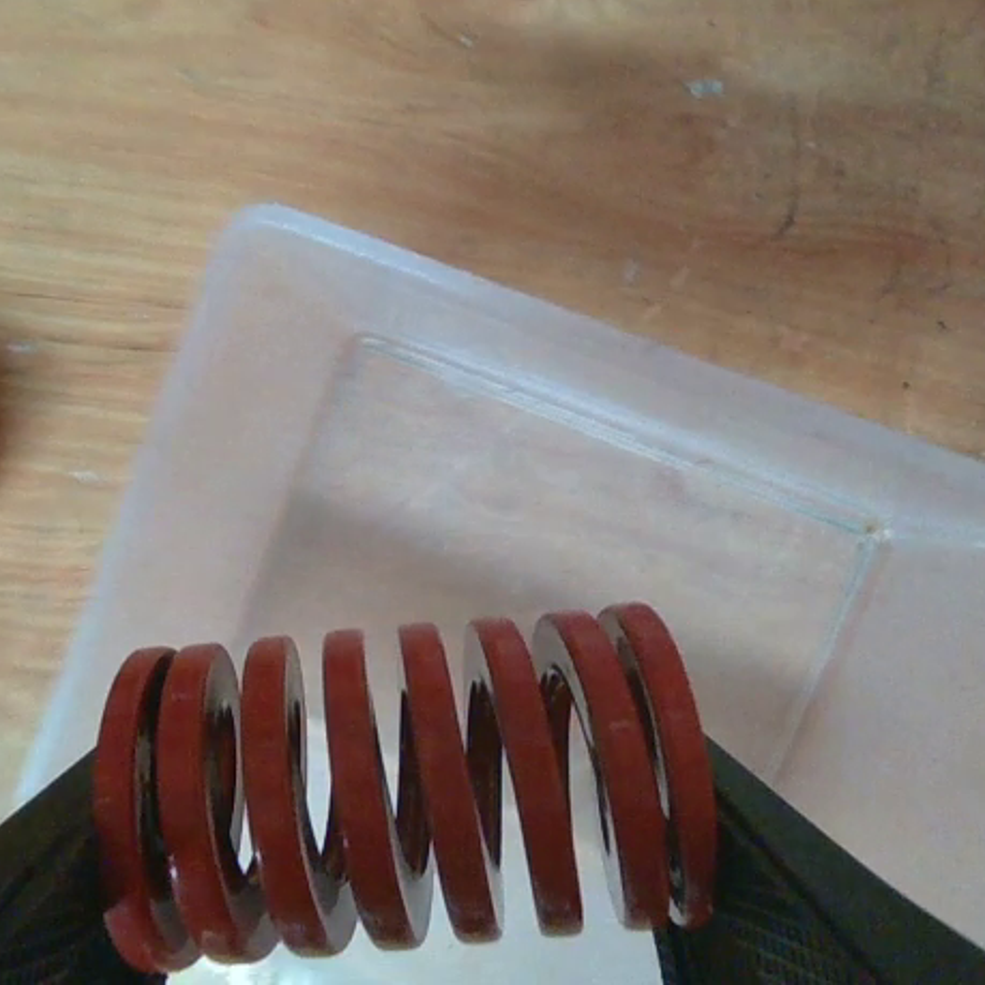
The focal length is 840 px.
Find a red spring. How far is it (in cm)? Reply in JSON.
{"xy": [200, 747], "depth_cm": 7.5}
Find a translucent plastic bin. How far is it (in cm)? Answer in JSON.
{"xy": [395, 438], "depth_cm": 19.6}
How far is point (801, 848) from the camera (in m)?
0.062
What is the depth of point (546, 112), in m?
0.189
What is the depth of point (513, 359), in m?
0.191
